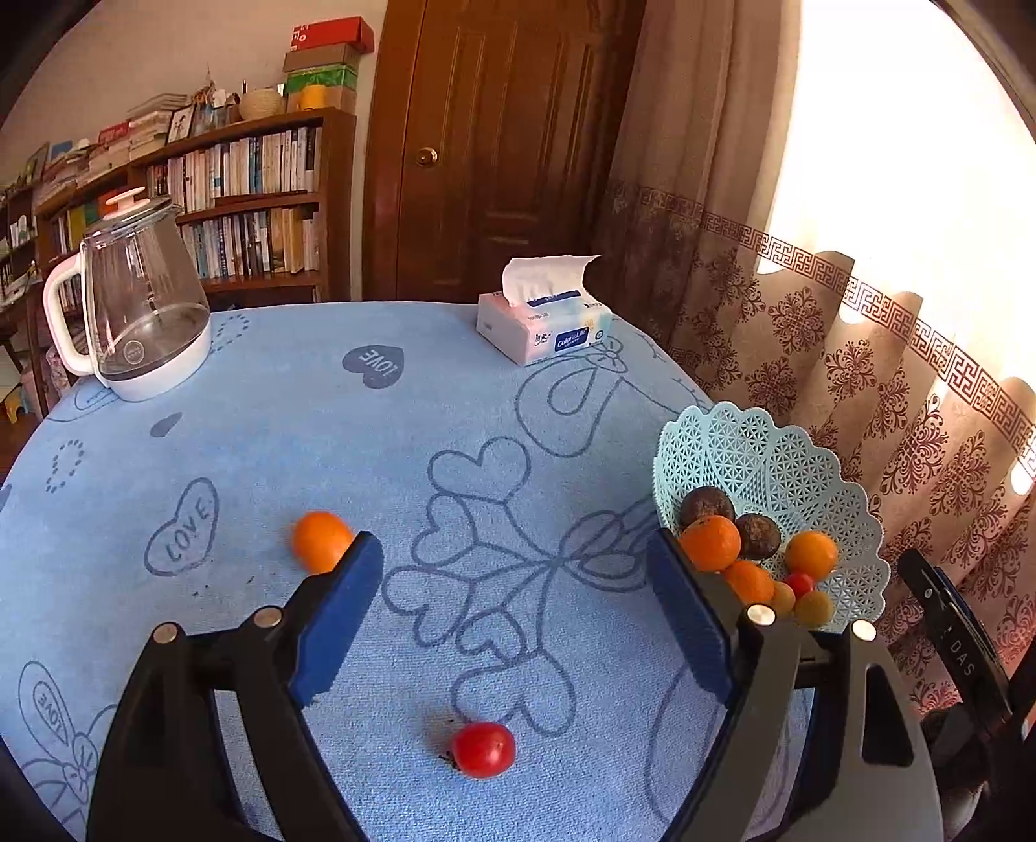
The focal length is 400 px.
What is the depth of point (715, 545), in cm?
20.5
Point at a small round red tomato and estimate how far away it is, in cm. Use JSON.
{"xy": [482, 749], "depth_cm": 12.6}
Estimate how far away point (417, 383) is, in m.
0.35
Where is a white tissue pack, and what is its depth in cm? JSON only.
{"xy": [543, 324], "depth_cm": 38.2}
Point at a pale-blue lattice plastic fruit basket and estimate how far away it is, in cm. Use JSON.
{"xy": [763, 453], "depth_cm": 29.7}
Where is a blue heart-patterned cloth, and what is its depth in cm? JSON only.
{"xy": [292, 421], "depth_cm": 28.6}
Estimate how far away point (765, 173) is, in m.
0.58
